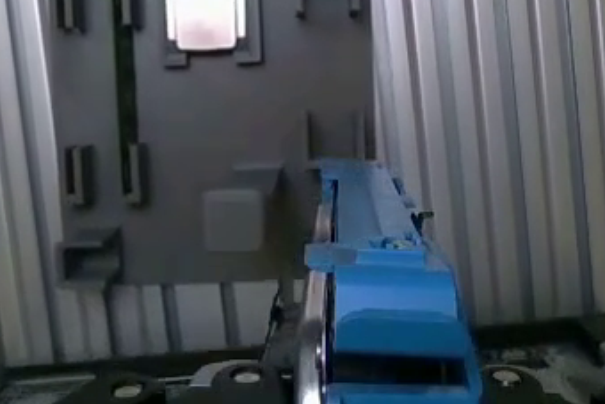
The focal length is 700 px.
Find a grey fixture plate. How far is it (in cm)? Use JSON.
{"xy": [210, 129], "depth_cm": 44.7}
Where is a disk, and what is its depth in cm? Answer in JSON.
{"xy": [388, 324], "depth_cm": 10.2}
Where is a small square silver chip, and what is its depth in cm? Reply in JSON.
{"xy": [205, 13], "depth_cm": 43.1}
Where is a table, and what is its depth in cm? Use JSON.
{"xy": [593, 38], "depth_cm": 45.1}
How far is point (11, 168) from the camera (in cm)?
45.8
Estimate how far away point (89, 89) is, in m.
0.447
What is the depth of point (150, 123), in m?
0.447
